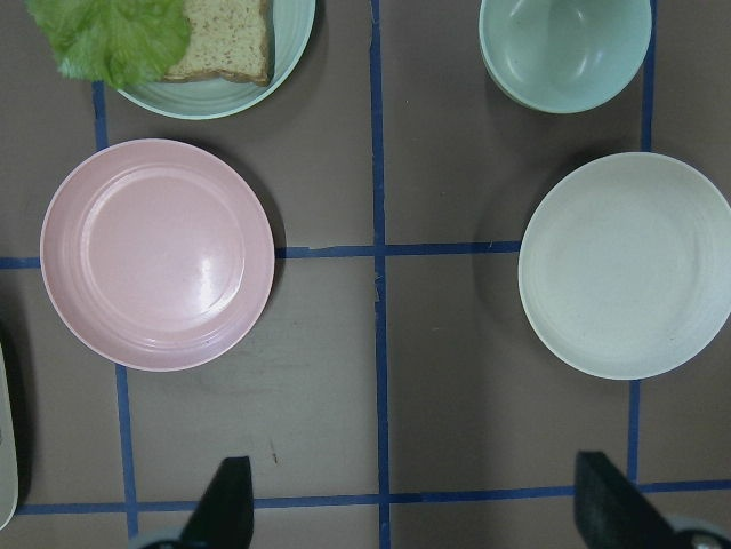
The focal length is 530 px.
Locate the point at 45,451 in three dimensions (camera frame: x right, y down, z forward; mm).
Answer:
(-306, 165, 499)

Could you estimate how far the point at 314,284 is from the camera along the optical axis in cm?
48.7

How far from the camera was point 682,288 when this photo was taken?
0.49 meters

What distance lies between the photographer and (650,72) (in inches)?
18.58

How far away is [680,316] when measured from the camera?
0.49m

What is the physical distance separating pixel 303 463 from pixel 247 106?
0.33 m

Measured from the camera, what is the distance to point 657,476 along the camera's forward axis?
20.31 inches

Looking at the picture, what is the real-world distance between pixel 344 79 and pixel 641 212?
29.2 centimetres

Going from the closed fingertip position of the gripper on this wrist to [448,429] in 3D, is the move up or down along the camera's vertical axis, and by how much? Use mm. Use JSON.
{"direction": "down", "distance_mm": 88}

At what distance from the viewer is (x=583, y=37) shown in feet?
1.49

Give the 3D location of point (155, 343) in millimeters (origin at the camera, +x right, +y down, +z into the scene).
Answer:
(-192, 61, 480)

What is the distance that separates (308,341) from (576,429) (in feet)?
0.88

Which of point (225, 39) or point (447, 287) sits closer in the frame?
point (225, 39)

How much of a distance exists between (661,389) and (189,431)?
45.2cm

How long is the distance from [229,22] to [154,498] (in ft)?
1.43

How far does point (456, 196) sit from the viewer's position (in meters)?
0.48

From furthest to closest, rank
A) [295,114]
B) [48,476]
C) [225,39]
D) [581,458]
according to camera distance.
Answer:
[48,476], [295,114], [225,39], [581,458]

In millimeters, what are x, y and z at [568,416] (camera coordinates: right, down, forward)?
(191, 134, 507)

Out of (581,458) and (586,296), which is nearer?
(581,458)

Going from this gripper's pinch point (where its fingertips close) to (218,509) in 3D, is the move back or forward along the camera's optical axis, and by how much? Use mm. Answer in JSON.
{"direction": "back", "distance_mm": 41}

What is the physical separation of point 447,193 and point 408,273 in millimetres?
81

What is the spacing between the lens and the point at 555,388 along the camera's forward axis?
1.651 ft

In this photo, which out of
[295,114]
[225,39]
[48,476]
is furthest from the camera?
[48,476]

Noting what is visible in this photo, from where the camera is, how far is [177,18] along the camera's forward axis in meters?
0.43

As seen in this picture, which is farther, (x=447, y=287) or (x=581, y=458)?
(x=447, y=287)

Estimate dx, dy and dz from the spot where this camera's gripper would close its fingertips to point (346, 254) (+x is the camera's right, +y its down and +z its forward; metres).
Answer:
(-0.032, -0.078, 0.324)

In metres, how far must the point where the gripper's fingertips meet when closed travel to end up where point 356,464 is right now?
0.37
